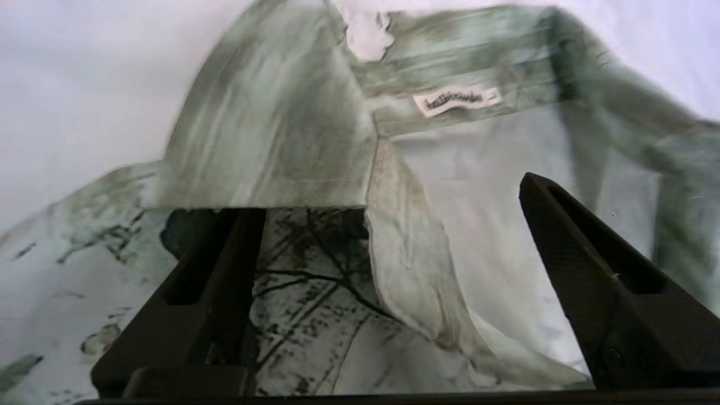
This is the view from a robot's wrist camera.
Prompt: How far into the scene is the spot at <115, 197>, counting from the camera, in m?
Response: 0.129 meters from the camera.

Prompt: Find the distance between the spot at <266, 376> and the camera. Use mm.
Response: I'd estimate 127 millimeters.

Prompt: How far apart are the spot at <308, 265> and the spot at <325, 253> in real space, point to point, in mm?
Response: Somewhere around 8 millimeters.

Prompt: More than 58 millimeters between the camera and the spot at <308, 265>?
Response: Yes

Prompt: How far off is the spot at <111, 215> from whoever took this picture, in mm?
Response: 127 millimeters.

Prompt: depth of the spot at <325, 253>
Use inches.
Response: That's 5.8 inches.

